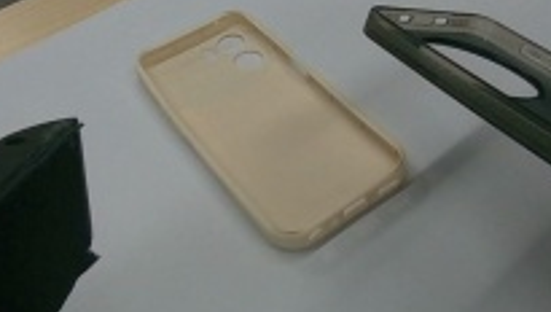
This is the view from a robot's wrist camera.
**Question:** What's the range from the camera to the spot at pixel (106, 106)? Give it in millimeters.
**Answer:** 344 millimeters

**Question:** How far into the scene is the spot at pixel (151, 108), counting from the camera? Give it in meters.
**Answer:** 0.340 meters

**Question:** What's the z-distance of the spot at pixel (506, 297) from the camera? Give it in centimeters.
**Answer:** 24.4 centimeters

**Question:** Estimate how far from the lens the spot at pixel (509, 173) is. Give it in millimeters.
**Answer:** 284 millimeters

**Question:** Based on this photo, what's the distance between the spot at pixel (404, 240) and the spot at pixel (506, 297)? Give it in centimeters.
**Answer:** 4.8 centimeters

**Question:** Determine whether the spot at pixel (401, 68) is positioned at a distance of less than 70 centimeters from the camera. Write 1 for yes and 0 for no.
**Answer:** 1

